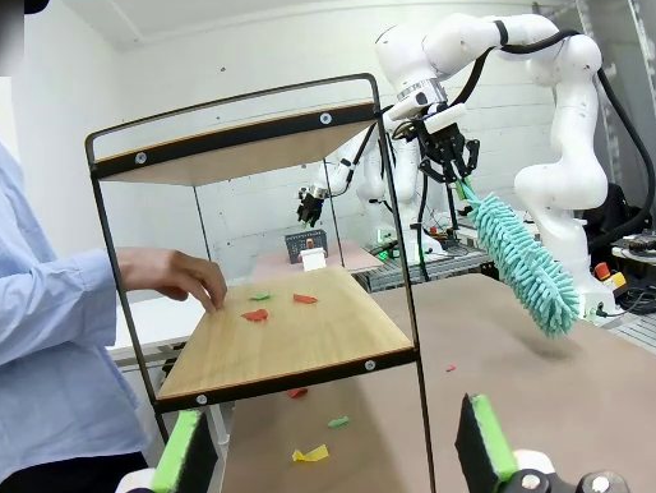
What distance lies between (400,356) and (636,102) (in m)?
4.00

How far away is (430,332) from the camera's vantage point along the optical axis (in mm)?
799

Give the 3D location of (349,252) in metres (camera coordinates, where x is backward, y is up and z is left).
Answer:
(-2.366, -0.029, -0.108)

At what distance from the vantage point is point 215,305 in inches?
21.64

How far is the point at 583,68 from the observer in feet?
2.75

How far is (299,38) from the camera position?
3592mm

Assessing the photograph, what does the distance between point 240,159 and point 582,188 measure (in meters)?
0.81

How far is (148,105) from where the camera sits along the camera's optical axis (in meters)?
3.43

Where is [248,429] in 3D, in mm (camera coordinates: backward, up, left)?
(-562, -237, 102)

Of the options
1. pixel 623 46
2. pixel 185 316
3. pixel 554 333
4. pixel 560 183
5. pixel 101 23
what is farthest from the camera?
pixel 623 46

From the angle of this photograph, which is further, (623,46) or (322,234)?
(623,46)

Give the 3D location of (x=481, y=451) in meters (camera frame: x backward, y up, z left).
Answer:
(-0.109, -0.053, -0.041)

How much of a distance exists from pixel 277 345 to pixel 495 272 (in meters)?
1.93

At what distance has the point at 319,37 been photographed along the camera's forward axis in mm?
3614

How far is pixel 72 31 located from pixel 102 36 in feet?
2.06

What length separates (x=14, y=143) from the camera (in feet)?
5.08

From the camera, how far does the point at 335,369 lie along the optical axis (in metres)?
0.33

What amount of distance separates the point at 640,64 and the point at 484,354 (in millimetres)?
3726

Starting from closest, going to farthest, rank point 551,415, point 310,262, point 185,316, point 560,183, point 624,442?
point 624,442
point 551,415
point 560,183
point 185,316
point 310,262

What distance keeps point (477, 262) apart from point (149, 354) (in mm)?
1554

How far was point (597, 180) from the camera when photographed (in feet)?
2.89

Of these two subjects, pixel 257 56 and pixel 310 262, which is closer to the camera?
pixel 310 262

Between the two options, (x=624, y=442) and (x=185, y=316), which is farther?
(x=185, y=316)
